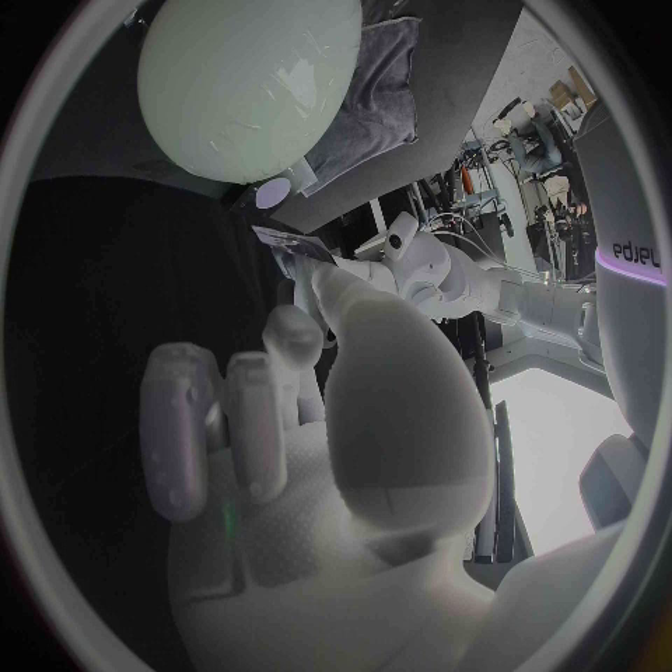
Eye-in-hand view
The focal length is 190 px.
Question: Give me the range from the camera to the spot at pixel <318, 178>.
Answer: about 40.1 centimetres

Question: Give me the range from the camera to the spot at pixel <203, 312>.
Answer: about 57.4 centimetres

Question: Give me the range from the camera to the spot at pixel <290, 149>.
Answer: about 10.4 centimetres

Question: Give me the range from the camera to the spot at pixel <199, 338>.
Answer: about 54.7 centimetres

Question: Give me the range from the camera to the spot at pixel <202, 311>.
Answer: about 56.8 centimetres

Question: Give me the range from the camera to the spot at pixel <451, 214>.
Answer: about 62.1 centimetres

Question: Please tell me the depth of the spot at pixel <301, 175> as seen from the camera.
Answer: about 35.2 centimetres

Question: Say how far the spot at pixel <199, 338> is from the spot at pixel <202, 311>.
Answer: about 7.8 centimetres

